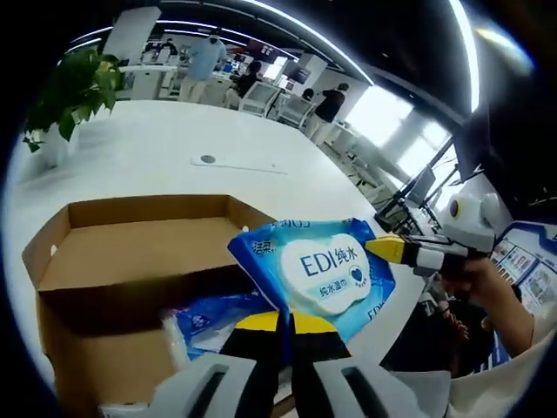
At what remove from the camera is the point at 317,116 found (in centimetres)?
282.5

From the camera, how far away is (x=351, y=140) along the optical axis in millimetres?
3951

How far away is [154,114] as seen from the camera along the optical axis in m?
0.456

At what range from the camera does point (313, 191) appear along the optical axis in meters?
0.575

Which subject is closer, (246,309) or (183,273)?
(183,273)

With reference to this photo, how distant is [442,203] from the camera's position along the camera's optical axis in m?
2.864

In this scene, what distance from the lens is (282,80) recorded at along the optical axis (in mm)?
2603

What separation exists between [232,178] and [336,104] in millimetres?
3198

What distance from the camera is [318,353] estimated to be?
0.203 feet

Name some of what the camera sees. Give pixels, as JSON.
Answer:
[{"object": "open cardboard shoe box", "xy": [104, 261]}]

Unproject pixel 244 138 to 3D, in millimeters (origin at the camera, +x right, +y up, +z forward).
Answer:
(-159, 326, 606)

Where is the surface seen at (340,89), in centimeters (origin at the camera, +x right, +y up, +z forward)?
(96.1, 248.8, 250.6)

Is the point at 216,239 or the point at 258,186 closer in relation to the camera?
the point at 216,239

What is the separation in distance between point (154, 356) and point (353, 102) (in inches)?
224.63

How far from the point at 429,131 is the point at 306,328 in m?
4.897

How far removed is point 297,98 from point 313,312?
324.1 cm

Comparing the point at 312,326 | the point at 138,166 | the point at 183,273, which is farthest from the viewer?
the point at 138,166

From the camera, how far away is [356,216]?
61.9 cm
